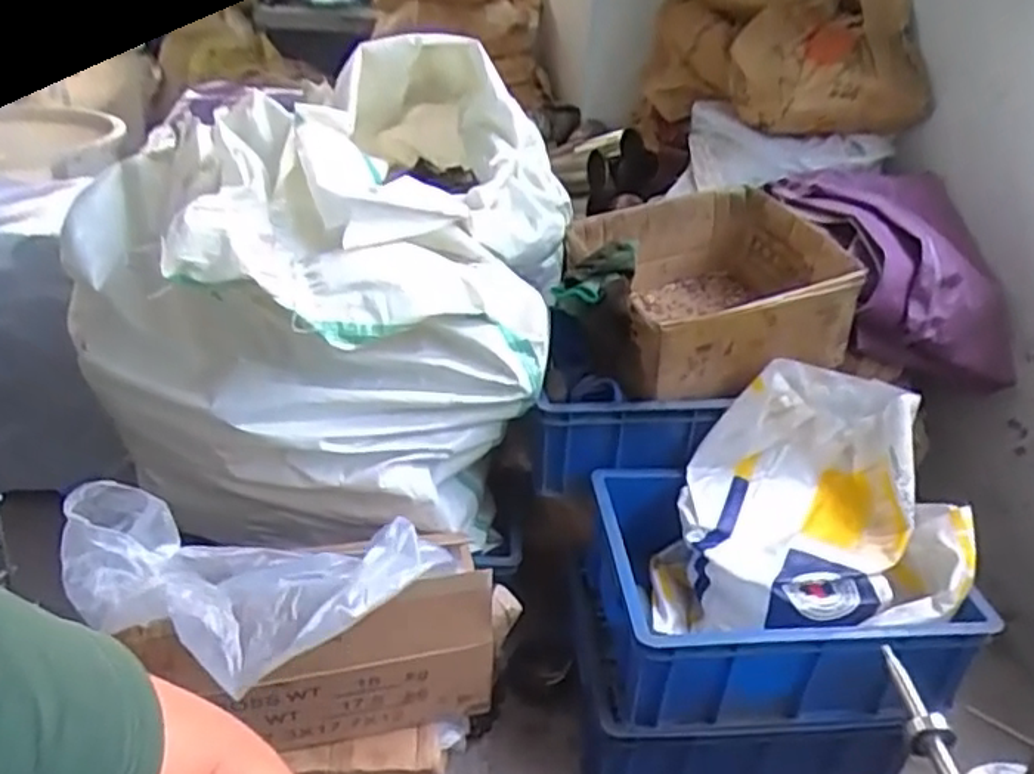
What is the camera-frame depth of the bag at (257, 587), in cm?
77.2
